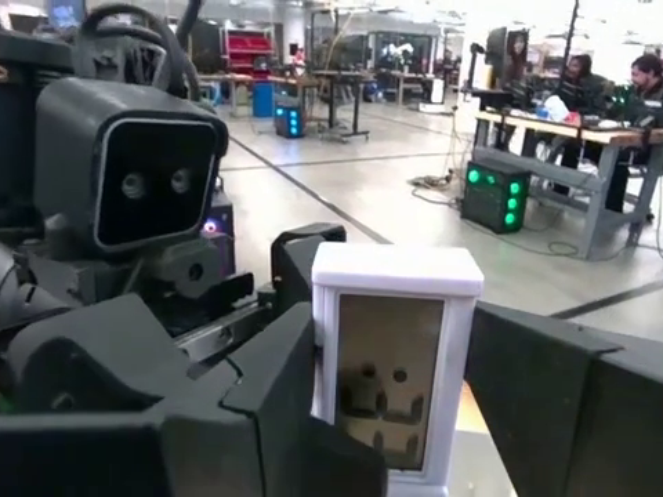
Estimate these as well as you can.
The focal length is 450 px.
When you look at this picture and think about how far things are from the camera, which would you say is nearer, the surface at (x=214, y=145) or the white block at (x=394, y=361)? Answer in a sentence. In the comparison between the surface at (x=214, y=145) and the white block at (x=394, y=361), the closer to the camera is the white block at (x=394, y=361).
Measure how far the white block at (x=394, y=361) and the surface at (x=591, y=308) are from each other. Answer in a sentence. Going straight from the white block at (x=394, y=361) to the surface at (x=591, y=308) covers 105.3 inches.
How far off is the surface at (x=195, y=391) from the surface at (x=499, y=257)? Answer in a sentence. The Euclidean distance from the surface at (x=499, y=257) to the surface at (x=195, y=391) measures 122.8 inches.
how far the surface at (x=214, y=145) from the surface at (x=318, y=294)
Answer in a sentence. A string stretched from the surface at (x=214, y=145) to the surface at (x=318, y=294) would measure 3.8 inches.
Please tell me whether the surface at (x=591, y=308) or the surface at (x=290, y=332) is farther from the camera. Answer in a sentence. Looking at the surface at (x=591, y=308) and the surface at (x=290, y=332), the one further back is the surface at (x=591, y=308).
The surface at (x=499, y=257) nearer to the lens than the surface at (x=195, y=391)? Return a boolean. False
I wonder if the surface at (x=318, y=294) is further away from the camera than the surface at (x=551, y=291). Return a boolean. False
